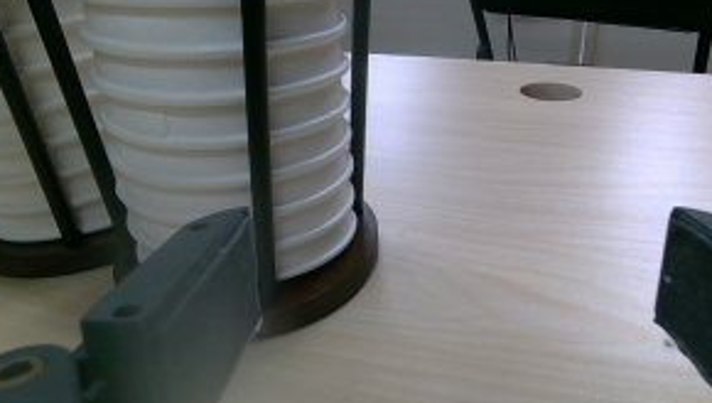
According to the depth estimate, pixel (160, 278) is 79 millimetres from the camera.
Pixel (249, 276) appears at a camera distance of 100 millimetres.
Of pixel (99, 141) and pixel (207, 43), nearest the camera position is pixel (207, 43).
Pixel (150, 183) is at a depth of 180 millimetres.
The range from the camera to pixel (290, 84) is 170 millimetres.
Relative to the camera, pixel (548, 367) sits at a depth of 171 millimetres.
